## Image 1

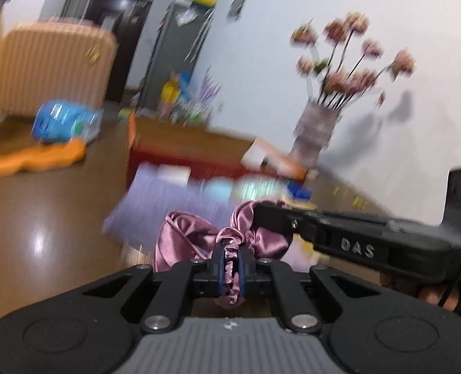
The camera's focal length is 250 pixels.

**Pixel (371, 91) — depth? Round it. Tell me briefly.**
Roughly 83 centimeters.

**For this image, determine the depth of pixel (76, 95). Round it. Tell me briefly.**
48 centimeters or so.

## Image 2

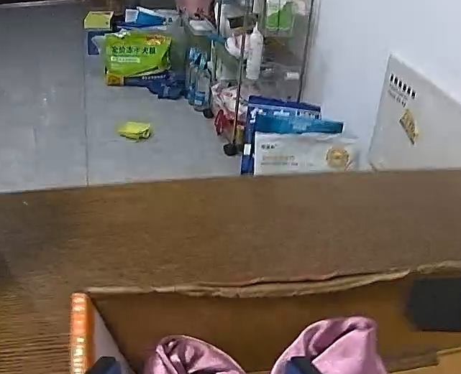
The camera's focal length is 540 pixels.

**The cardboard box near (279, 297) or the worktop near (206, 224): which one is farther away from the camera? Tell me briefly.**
The worktop, I'd say.

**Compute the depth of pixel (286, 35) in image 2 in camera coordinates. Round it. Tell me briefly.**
That's 178 centimeters.

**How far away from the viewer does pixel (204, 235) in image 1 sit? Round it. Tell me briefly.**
About 17 centimeters.

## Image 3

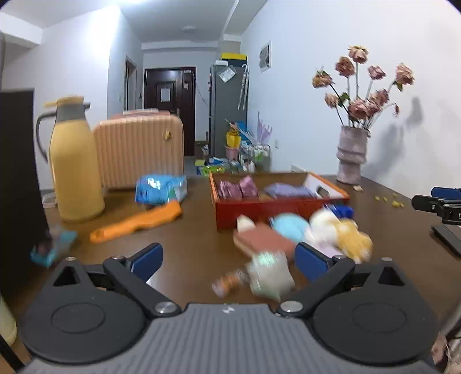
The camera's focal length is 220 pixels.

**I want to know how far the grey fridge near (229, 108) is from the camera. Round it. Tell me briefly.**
310 centimeters, roughly.

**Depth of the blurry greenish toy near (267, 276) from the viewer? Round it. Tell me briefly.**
Roughly 26 centimeters.

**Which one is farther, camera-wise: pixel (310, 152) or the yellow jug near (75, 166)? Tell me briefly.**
Pixel (310, 152) sits farther back.

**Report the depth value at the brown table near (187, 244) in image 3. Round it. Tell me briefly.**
Around 40 centimeters.

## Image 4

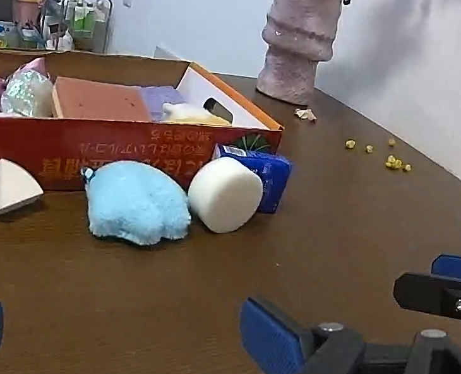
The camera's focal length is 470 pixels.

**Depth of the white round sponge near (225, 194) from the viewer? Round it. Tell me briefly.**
Looks like 39 centimeters.

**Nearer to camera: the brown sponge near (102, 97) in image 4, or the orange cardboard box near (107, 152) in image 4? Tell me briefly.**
The orange cardboard box is closest.

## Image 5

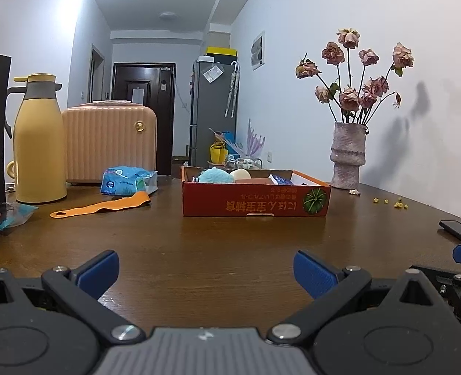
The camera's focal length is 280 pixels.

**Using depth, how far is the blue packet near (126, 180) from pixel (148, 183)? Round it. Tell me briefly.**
Straight line: 6 centimeters.

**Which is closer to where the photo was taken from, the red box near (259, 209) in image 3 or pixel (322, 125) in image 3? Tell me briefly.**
The red box near (259, 209) in image 3 is closest.

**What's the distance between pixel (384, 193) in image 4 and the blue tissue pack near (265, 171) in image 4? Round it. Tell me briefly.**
Close to 25 centimeters.

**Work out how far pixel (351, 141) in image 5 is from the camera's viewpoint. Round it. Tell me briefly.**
Approximately 90 centimeters.

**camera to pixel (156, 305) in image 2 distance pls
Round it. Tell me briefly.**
Roughly 22 centimeters.

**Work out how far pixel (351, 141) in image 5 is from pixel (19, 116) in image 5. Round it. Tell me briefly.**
Just about 101 centimeters.

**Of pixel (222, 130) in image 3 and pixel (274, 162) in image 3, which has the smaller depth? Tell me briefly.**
Pixel (274, 162) in image 3 is closest.

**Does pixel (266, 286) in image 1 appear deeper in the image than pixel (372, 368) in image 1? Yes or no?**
yes

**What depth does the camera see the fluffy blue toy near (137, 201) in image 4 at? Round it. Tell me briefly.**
I'd say 36 centimeters.

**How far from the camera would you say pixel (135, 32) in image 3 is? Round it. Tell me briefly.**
The depth is 296 centimeters.

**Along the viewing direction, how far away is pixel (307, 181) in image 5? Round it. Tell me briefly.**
Estimated at 71 centimeters.

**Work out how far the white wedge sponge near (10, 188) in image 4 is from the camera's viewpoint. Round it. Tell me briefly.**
Around 33 centimeters.

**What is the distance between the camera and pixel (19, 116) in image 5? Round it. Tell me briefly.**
It's roughly 49 centimeters from the lens.

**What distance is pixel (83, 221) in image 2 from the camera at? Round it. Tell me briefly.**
I'd estimate 37 centimeters.

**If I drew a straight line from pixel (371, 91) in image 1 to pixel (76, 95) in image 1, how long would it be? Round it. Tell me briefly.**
Straight line: 100 centimeters.

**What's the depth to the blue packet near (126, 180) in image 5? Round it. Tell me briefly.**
Roughly 66 centimeters.

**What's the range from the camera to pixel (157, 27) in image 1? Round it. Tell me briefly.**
Close to 383 centimeters.

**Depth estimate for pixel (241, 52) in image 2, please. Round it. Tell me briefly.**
Its depth is about 194 centimeters.

